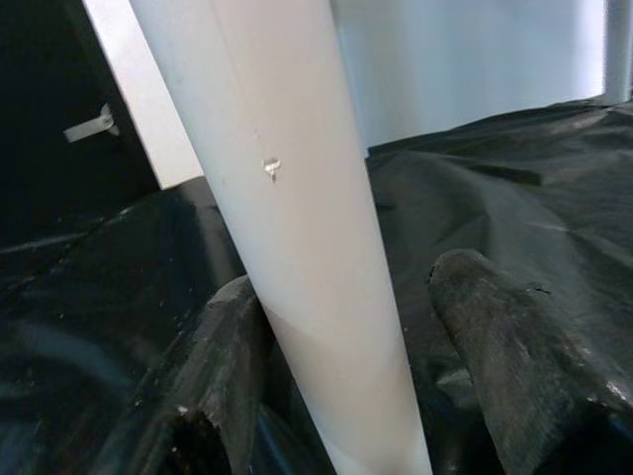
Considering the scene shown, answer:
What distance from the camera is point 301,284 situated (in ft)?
0.236

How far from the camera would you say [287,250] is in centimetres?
6.9

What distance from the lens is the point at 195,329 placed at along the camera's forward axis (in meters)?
0.073

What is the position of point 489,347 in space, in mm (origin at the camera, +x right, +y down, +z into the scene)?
(32, 21, 75)

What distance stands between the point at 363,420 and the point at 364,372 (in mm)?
14

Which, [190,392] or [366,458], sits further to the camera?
[366,458]

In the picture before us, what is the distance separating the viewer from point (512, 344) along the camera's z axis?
6.8 cm

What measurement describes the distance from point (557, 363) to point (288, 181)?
4.9 centimetres

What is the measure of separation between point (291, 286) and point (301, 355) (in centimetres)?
1.7

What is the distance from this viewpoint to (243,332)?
7.6cm

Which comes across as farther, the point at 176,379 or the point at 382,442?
the point at 382,442

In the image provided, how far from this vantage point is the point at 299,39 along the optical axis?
0.194ft

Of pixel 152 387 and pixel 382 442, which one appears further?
pixel 382 442

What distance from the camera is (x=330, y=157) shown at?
0.215 feet

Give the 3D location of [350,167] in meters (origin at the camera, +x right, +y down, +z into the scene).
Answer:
(0.005, -0.012, 0.068)

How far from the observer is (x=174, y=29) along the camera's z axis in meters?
0.059

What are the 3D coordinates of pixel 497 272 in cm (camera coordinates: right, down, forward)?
(3.7, 0.7, 8.3)

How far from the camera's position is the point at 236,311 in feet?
0.258
